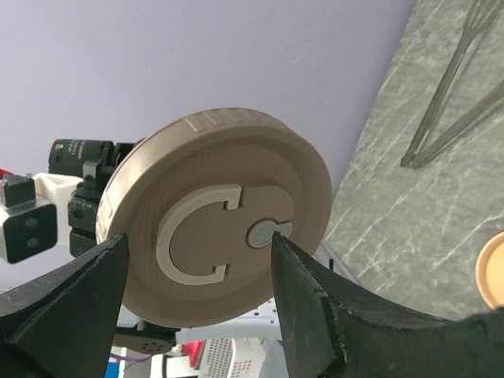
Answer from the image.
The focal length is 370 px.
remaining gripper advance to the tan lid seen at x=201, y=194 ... 0.7 in
